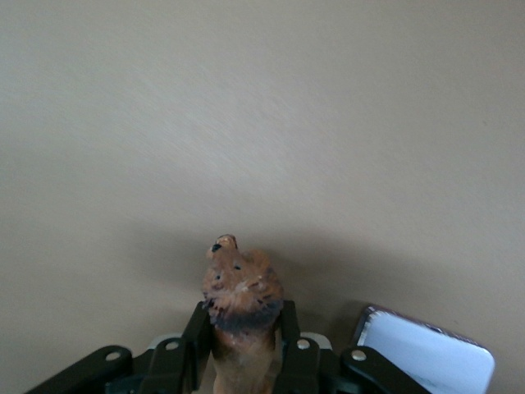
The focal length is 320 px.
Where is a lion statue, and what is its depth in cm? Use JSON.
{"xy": [240, 283], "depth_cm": 12.5}
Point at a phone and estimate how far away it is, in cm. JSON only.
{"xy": [426, 357], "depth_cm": 18.5}
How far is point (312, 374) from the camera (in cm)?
9.7
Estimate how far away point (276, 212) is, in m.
0.19
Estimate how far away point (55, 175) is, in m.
0.19
